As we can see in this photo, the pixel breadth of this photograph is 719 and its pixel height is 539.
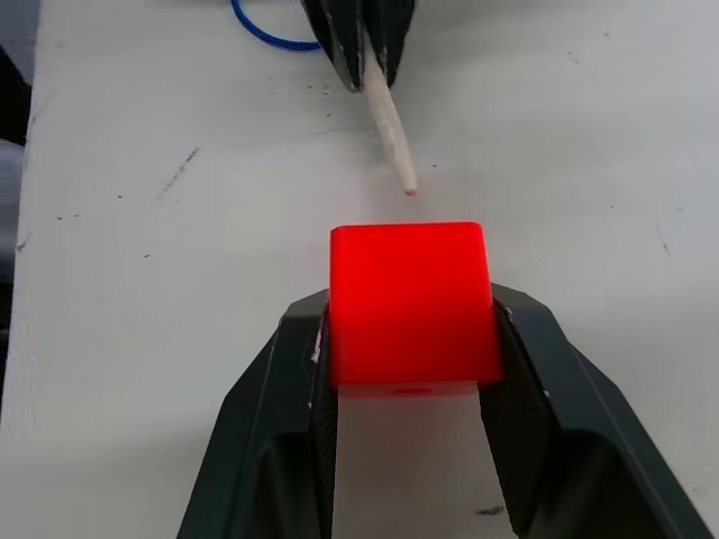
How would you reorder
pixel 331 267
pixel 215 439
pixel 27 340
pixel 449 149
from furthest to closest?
1. pixel 449 149
2. pixel 27 340
3. pixel 331 267
4. pixel 215 439

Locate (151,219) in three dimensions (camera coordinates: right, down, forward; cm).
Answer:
(-5.6, -1.2, 11.8)

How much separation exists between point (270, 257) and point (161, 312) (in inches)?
1.17

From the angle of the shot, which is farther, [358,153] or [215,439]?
[358,153]

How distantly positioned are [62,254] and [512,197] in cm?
12.1

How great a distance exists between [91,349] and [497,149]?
4.72 inches

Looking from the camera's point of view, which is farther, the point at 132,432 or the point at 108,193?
the point at 108,193

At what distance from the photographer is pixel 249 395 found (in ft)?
0.213

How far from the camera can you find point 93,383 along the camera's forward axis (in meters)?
0.100

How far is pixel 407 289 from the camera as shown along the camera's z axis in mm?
77

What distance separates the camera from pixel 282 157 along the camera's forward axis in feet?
0.419

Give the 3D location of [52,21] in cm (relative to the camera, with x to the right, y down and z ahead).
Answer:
(-10.4, -8.2, 14.7)

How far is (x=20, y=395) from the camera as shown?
3.84 inches

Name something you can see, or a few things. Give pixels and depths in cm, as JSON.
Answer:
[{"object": "red block", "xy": [411, 298], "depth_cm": 7.6}]

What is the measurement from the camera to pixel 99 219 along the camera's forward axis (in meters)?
0.117

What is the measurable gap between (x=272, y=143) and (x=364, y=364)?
3.22 inches

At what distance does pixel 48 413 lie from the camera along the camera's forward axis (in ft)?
0.318

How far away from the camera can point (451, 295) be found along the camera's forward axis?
7.6 centimetres
